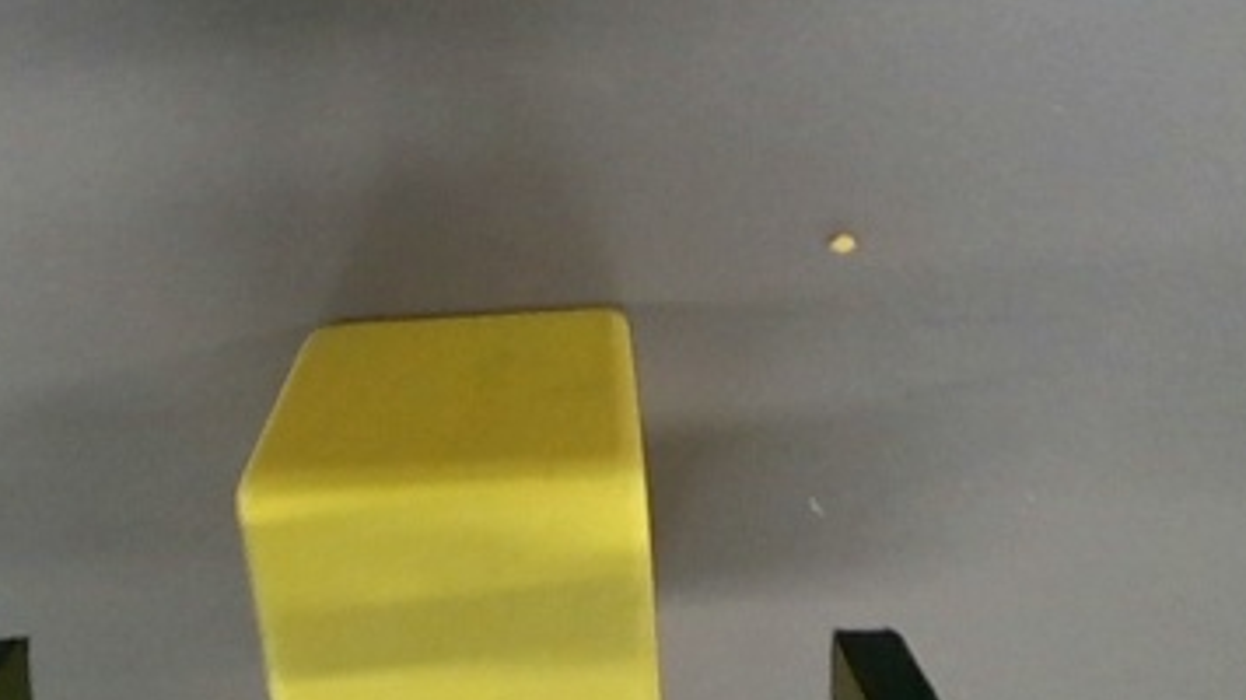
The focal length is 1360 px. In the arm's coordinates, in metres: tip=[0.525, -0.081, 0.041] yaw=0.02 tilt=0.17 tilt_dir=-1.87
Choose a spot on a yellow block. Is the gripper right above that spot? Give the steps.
Yellow block: pixel (453, 561)
Going straight down, the gripper lands at: (438, 630)
Offset right in the picture ≈ 0.002 m
Offset up in the picture ≈ 0.010 m
Picture right, in the arm's axes = (cos(yaw), sin(yaw)) = (cos(0.02), sin(0.02)) = (1.000, 0.020)
Picture up, in the arm's axes = (-sin(yaw), cos(yaw)) = (-0.020, 1.000)
Move = offset right × picture right + offset up × picture up = 0.002 × (1.000, 0.020) + 0.010 × (-0.020, 1.000) = (0.002, 0.010) m
Target = tip + move = (0.525, -0.081) + (0.002, 0.010) = (0.527, -0.071) m
Distance to move = √(0.002² + 0.010²) = 0.010 m
Lined up (within 0.02 m)? 0.010 < 0.02, so yes
